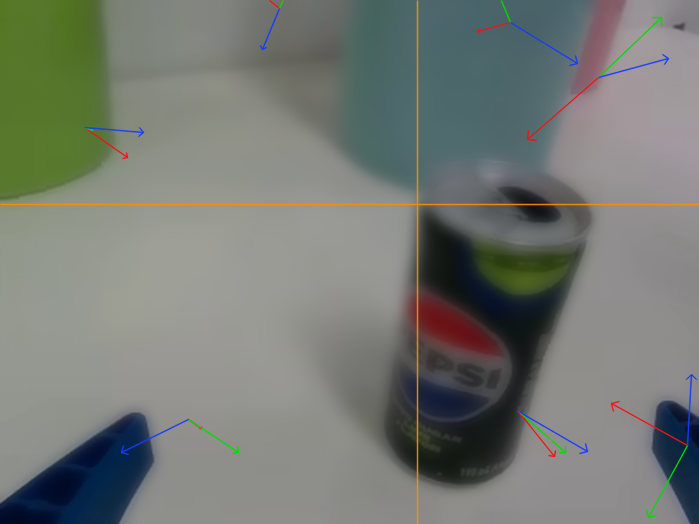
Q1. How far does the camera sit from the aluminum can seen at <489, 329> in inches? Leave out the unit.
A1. 7.8

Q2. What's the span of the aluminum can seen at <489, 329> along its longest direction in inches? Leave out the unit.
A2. 4.5

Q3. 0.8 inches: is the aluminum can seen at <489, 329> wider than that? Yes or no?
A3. Yes.

